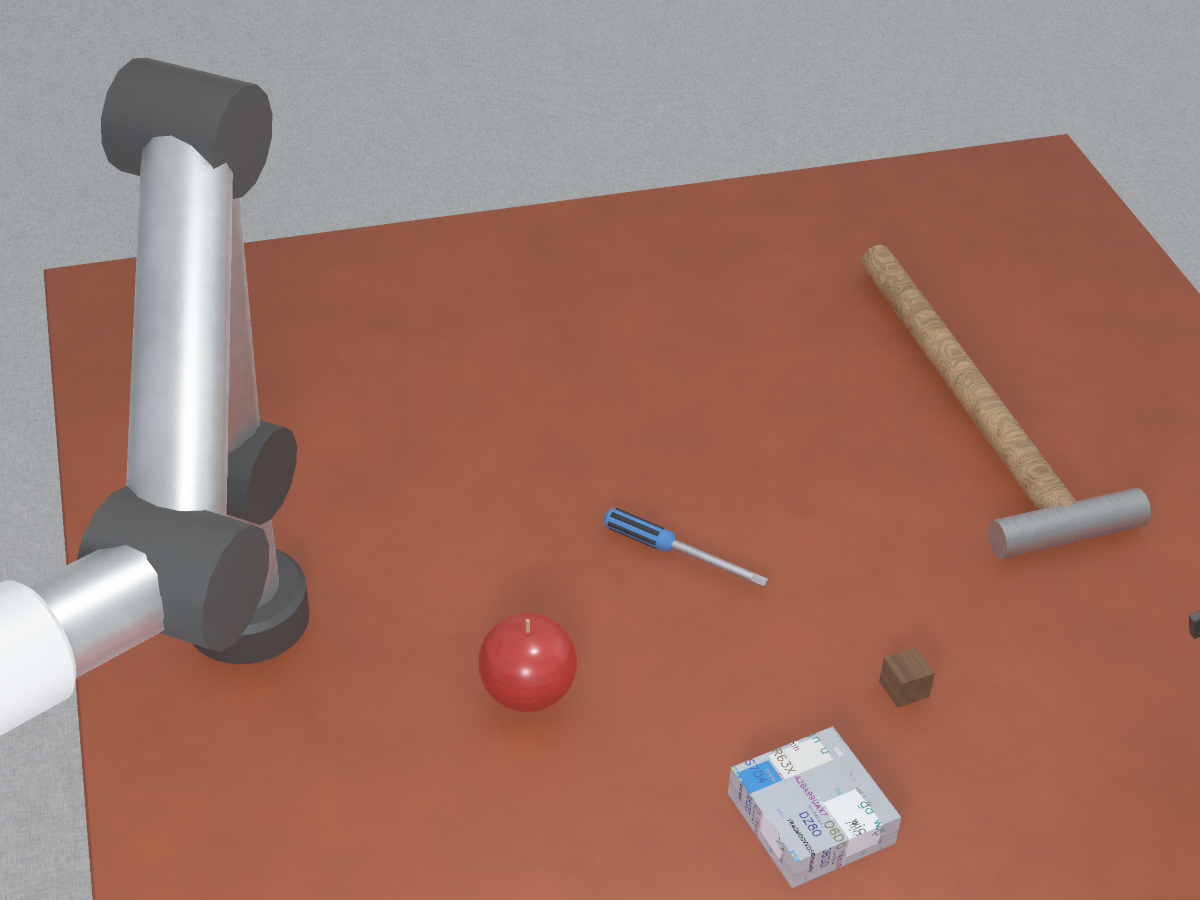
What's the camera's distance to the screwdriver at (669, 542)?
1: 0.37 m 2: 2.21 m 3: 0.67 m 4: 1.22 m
4
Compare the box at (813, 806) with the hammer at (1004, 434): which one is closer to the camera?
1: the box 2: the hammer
1
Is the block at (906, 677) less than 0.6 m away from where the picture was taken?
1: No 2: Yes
1
